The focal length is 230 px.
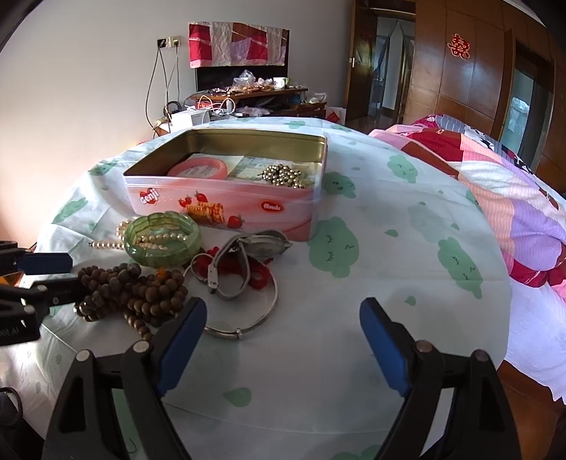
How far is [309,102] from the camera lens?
5.658ft

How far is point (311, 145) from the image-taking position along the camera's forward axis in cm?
27.5

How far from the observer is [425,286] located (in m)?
0.140

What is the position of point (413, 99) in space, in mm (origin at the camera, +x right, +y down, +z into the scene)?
(1676, -1696, 2199)

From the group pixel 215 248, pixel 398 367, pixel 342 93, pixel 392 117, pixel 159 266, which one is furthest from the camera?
pixel 392 117

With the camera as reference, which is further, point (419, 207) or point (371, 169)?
point (371, 169)

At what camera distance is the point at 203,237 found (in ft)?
0.607

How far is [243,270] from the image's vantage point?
0.480ft

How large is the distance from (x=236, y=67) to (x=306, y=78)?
3.288 ft

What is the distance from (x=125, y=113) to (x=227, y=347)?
62.81 inches

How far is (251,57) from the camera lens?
53.32 inches

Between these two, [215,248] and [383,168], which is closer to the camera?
[215,248]

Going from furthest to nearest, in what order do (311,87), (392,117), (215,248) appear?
(392,117) > (311,87) > (215,248)

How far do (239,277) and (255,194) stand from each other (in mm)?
61

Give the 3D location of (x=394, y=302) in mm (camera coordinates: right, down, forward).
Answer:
(75, 47, 132)

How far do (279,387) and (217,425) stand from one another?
0.121ft

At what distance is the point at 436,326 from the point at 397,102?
496.9 centimetres

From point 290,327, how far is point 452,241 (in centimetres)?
17.6

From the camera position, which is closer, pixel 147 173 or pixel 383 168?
pixel 147 173

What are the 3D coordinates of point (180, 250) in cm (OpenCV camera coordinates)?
(-7.3, 1.4, 14.9)

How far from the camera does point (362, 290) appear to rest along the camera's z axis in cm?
14.2

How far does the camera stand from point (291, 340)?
11.5 centimetres

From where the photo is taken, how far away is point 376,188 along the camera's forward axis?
25.1 cm
